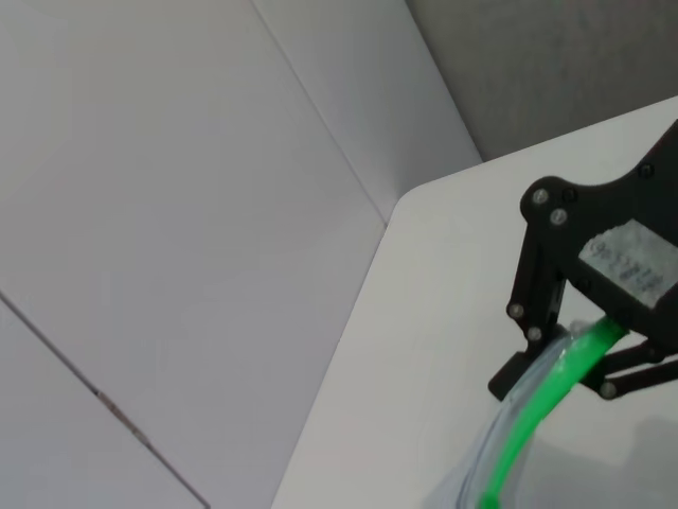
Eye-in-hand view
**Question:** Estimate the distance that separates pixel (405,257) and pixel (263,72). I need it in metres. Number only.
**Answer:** 0.218

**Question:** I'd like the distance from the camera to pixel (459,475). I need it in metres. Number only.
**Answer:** 0.388

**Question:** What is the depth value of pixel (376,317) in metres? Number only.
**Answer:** 0.577

